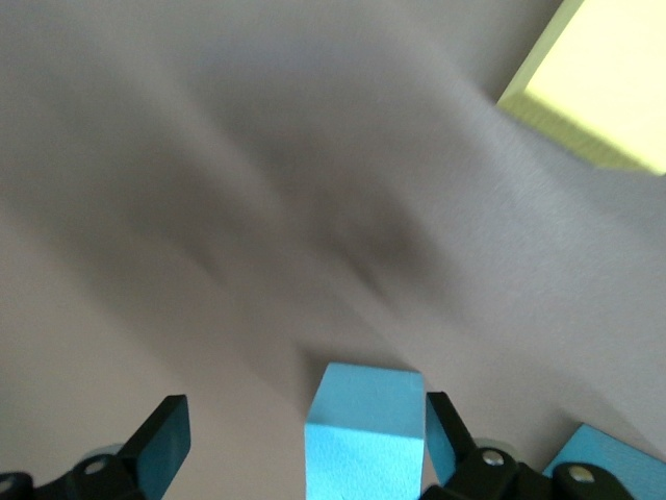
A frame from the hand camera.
Query: Relative to the hand, does the light blue block at pixel (639, 471) fall on the left or right?
Result: Right.
Query: Robot self-check: advance 80 mm in gripper direction; still short of the light blue block at pixel (639, 471)?
Result: No.
Query: How far above or below the gripper's pointing line does the light blue block at pixel (639, 471) sit in the in-hand camera?
Result: Down by 57 mm.
